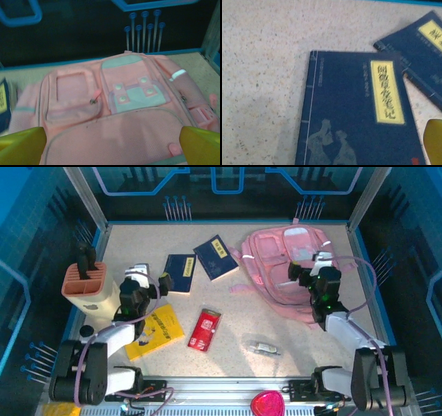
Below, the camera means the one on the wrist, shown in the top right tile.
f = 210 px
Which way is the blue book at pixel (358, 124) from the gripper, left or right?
right

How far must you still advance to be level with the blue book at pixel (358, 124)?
4.2 in

